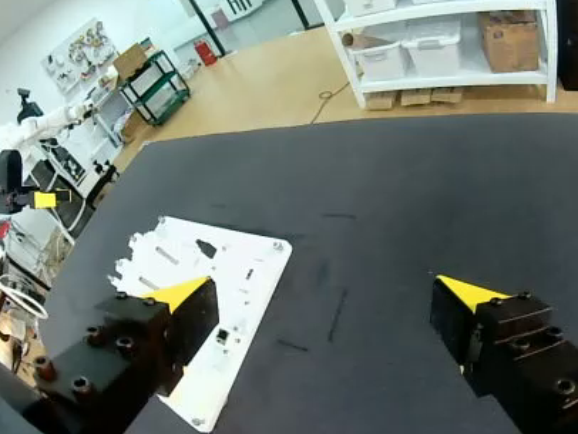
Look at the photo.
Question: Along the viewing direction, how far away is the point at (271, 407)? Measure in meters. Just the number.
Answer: 0.258

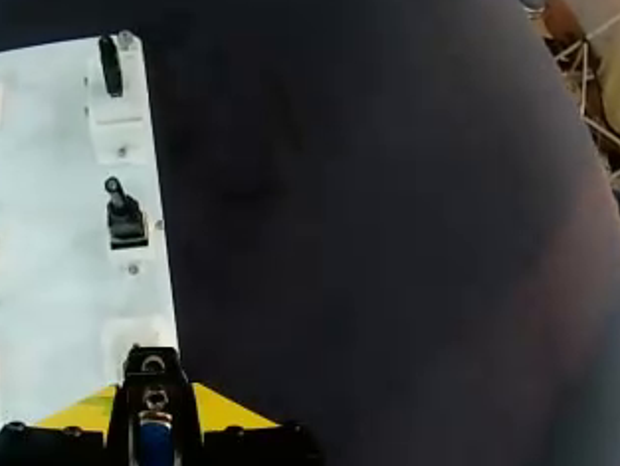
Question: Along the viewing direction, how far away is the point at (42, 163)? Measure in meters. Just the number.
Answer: 0.182

